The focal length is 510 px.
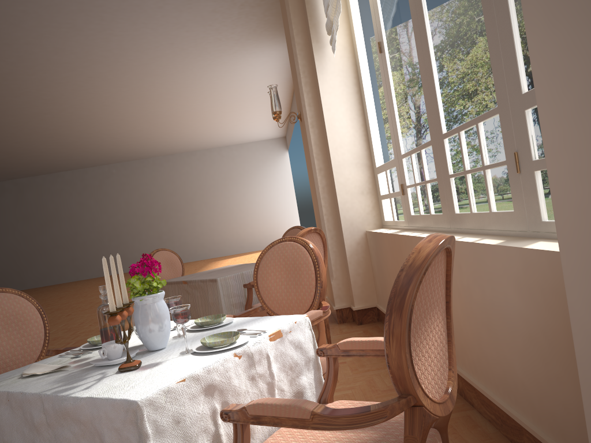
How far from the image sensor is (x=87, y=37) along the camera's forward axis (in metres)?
7.25

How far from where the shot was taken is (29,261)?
18564 millimetres

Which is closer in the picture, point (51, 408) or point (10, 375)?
point (51, 408)

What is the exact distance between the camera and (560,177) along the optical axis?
30.4 inches

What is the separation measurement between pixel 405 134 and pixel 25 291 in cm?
1739

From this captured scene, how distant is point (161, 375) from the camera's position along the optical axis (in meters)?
1.29

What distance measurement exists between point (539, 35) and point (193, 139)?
53.7ft

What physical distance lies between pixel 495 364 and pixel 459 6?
1.52 meters

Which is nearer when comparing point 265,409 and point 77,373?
point 265,409

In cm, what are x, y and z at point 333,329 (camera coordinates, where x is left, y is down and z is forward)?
(-33, 88, 443)

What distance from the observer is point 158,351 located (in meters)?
1.58

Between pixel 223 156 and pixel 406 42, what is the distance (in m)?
16.2

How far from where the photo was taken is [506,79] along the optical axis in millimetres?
1889

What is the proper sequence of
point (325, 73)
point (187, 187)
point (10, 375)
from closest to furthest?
1. point (10, 375)
2. point (325, 73)
3. point (187, 187)

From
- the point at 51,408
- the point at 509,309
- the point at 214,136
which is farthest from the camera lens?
the point at 214,136

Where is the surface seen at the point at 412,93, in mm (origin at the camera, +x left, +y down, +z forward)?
(-695, -797, 3030)

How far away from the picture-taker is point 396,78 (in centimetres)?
331

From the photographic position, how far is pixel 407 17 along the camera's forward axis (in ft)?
9.55

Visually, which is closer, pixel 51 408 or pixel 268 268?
pixel 51 408

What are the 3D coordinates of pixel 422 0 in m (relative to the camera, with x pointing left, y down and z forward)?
(-0.65, -1.16, 2.61)

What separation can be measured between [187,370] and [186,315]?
0.20m

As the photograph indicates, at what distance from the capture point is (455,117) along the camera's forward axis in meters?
2.46

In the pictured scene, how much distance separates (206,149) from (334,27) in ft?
50.3
